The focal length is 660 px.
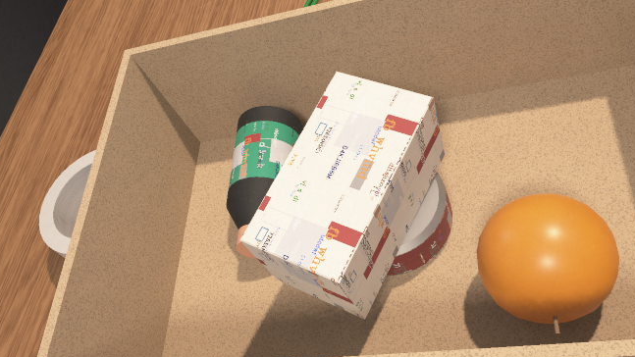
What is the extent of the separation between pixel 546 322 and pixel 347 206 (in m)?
0.132

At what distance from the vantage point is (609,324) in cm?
39.7

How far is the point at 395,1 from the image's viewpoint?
1.473 feet

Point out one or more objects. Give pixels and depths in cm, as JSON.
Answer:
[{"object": "box", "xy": [348, 191], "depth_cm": 37.9}]

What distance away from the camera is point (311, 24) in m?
0.469

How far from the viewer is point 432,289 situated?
17.54 inches

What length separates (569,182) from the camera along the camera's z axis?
455 millimetres

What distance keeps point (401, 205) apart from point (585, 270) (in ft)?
0.360

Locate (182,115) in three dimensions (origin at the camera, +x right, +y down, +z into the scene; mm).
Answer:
(-116, -54, 563)

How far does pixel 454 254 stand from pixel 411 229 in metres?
0.042

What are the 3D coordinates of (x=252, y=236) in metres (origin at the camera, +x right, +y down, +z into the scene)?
(-0.038, 0.034, 0.382)

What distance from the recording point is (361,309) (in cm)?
40.2

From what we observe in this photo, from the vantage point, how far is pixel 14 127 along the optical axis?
0.706 metres

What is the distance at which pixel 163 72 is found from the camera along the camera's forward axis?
0.518m

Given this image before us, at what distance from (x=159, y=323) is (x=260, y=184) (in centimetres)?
12.9
